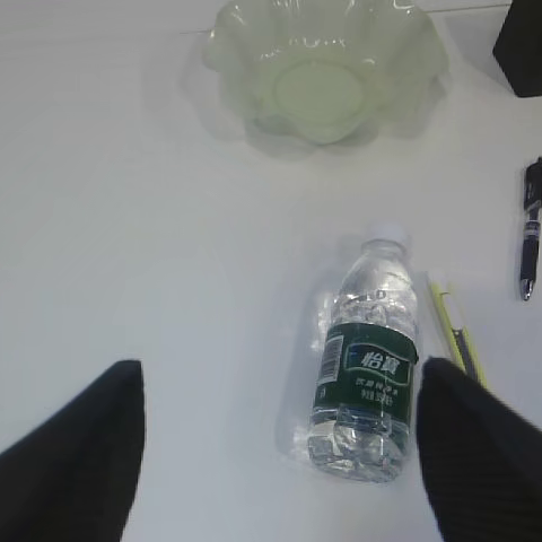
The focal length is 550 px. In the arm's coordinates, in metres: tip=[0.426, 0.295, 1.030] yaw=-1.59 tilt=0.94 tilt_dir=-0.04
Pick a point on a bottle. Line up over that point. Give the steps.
Bottle: pixel (364, 394)
Going straight down, the gripper lands at: (261, 537)
Gap right in the picture ≈ 0.059 m
Gap up in the picture ≈ 0.070 m
Picture right, in the arm's axes = (cos(yaw), sin(yaw)) = (cos(-1.59), sin(-1.59)) = (-0.019, -1.000)
Picture up, in the arm's axes = (-sin(yaw), cos(yaw)) = (1.000, -0.019)
Move = gap right × picture right + gap up × picture up = 0.059 × (-0.019, -1.000) + 0.070 × (1.000, -0.019) = (0.069, -0.060) m
New position = tip + move = (0.426, 0.295) + (0.069, -0.060) = (0.495, 0.235) m
Distance to move = √(0.069² + (-0.060)²) = 0.091 m
Lined up before the move (within 0.02 m)? 0.091 ≥ 0.02, so no
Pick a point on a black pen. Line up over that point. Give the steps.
Black pen: pixel (534, 183)
Going straight down, the gripper lands at: (261, 537)
Gap right in the picture ≈ 0.229 m
Gap up in the picture ≈ 0.272 m
Picture right, in the arm's axes = (cos(yaw), sin(yaw)) = (cos(-1.59), sin(-1.59)) = (-0.019, -1.000)
Picture up, in the arm's axes = (-sin(yaw), cos(yaw)) = (1.000, -0.019)
Move = gap right × picture right + gap up × picture up = 0.229 × (-0.019, -1.000) + 0.272 × (1.000, -0.019) = (0.268, -0.234) m
New position = tip + move = (0.426, 0.295) + (0.268, -0.234) = (0.694, 0.061) m
Distance to move = √(0.268² + (-0.234)²) = 0.356 m
Lined up before the move (within 0.02 m)? 0.356 ≥ 0.02, so no
